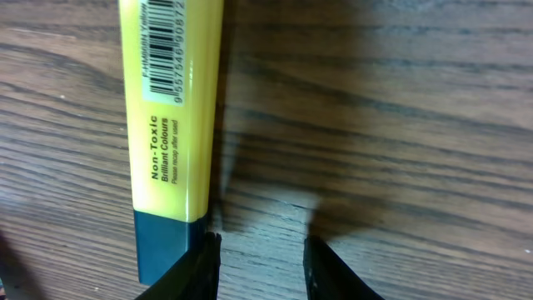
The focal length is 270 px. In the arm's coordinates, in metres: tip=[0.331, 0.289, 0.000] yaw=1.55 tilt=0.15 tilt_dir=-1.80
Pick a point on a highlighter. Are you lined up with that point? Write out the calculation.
Highlighter: pixel (171, 28)
Going straight down, the gripper lands at: (266, 234)
Error right in the picture ≈ -0.022 m
Error up in the picture ≈ 0.071 m
Picture right, in the arm's axes = (cos(yaw), sin(yaw)) = (cos(1.55), sin(1.55)) = (0.021, 1.000)
Picture up, in the arm's axes = (-sin(yaw), cos(yaw)) = (-1.000, 0.021)
Move = error right · picture right + error up · picture up = -0.022 · (0.021, 1.000) + 0.071 · (-1.000, 0.021) = (-0.071, -0.021) m
New position = tip + move = (0.331, 0.289) + (-0.071, -0.021) = (0.260, 0.268) m
Distance to move = √((-0.071)² + (-0.021)²) = 0.074 m
Lined up (within 0.02 m)? 0.074 ≥ 0.02, so no
